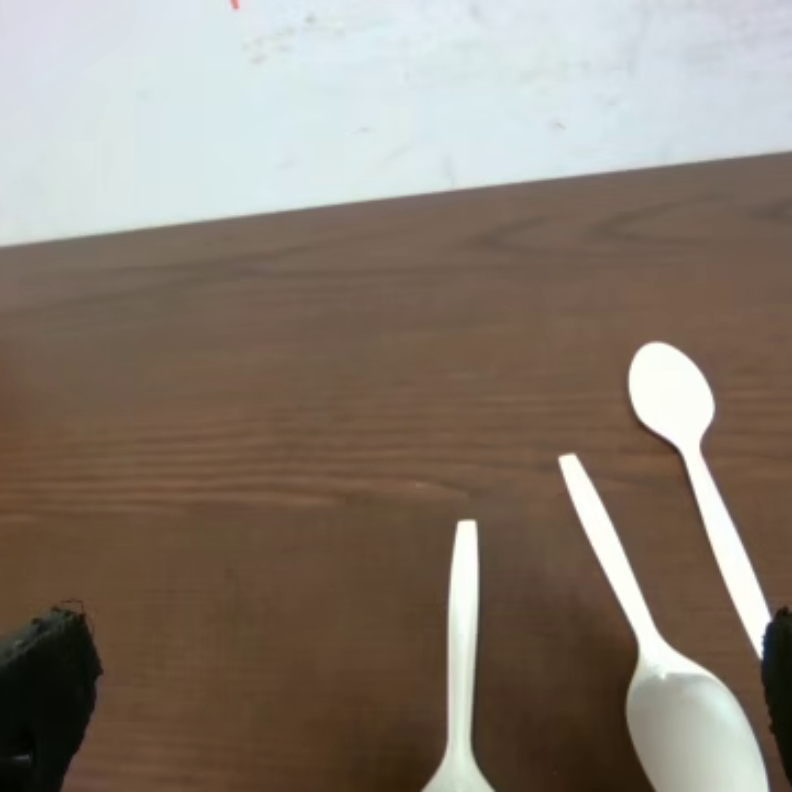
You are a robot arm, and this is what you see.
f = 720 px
- the white handle located at 731,557 distance along gripper axis: 152 mm
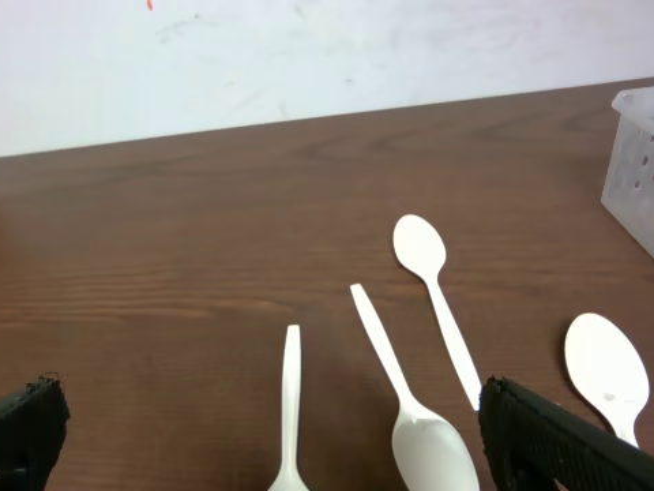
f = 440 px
- the white spoon located at 420,250 distance along gripper axis: 241 mm
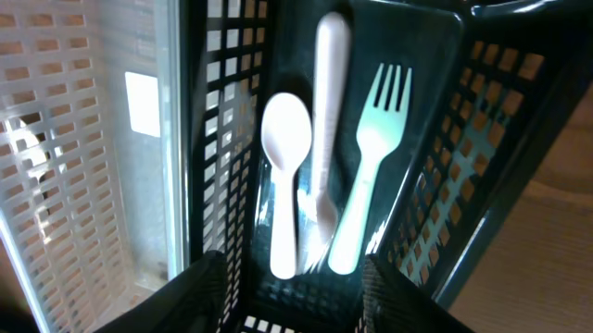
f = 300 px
- the white spoon located at 287,135 distance along gripper axis: 114 mm
